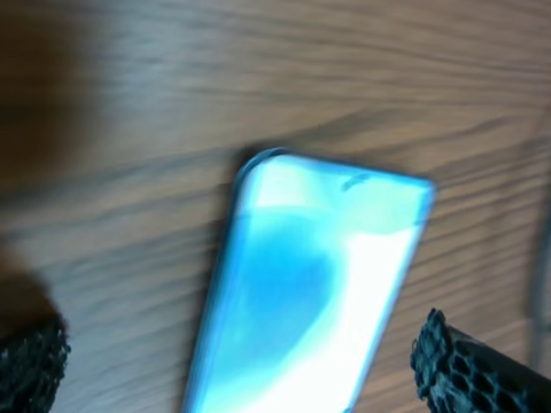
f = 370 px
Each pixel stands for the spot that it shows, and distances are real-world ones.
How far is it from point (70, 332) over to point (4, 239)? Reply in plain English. Going straight from point (70, 332) to point (4, 239) covers 1.2 inches.
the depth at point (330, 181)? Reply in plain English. From where the picture was taken, point (330, 181) is about 4.4 inches away.
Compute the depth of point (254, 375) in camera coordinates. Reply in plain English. From the look of it, point (254, 375) is 4.9 inches from the camera.
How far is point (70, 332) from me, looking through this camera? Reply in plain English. The distance from the camera to point (70, 332) is 3.7 inches.
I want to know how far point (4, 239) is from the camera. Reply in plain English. The depth of point (4, 239) is 3.1 inches.
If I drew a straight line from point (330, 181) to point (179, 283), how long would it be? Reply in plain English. The Euclidean distance from point (330, 181) to point (179, 283) measures 2.1 inches.
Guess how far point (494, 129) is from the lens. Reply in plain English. The distance between the camera and point (494, 129) comes out to 6.3 inches.
